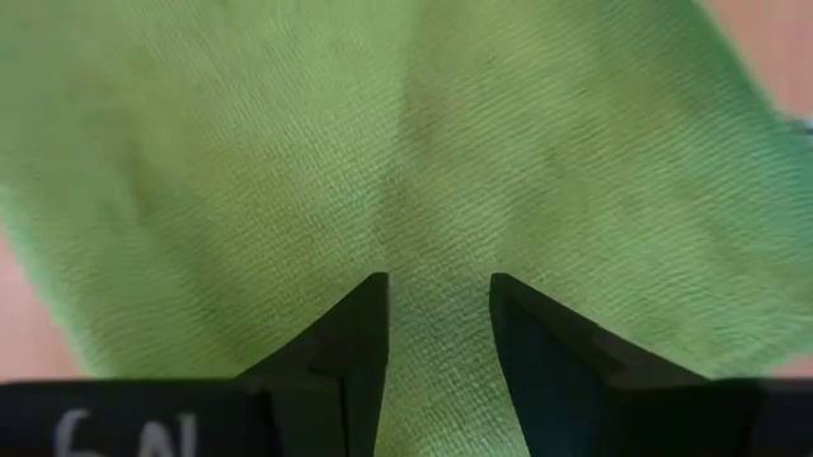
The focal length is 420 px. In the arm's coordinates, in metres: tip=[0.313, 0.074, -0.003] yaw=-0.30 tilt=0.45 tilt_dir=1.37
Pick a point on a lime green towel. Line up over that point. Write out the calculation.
Lime green towel: pixel (263, 147)
Where the gripper would land: (447, 297)
Error right in the image ≈ -0.052 m
Error up in the image ≈ 0.044 m
Image right, in the arm's axes = (cos(yaw), sin(yaw)) = (cos(-0.30), sin(-0.30)) = (0.955, -0.296)
Image up, in the arm's axes = (-sin(yaw), cos(yaw)) = (0.296, 0.955)
Move = error right × image right + error up × image up = -0.052 × (0.955, -0.296) + 0.044 × (0.296, 0.955) = (-0.037, 0.057) m
Goal = tip + move = (0.313, 0.074) + (-0.037, 0.057) = (0.276, 0.131) m
Length of the move = √((-0.037)² + 0.057²) = 0.068 m
Lined up to begin with (within 0.02 m)? 0.068 ≥ 0.02, so no
